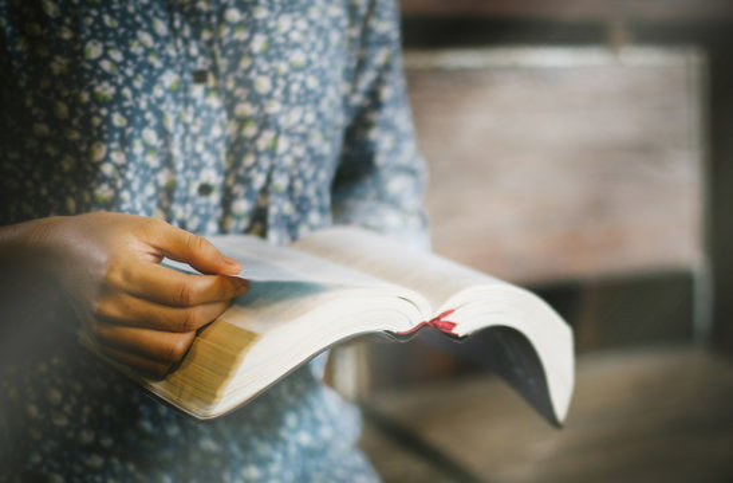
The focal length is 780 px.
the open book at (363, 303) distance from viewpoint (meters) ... 0.426
